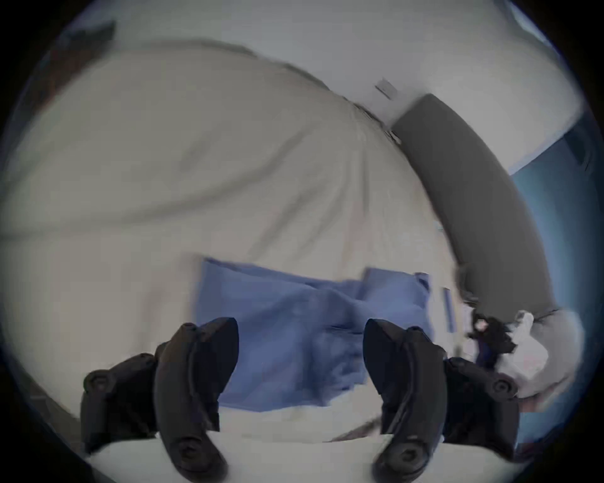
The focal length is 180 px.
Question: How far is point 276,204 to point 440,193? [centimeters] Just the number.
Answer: 96.7

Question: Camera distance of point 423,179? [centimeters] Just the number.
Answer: 88.9

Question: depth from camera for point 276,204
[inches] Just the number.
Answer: 12.1

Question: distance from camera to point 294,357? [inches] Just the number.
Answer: 8.2

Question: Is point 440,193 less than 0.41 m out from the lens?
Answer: Nope.

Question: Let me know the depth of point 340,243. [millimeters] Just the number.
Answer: 342

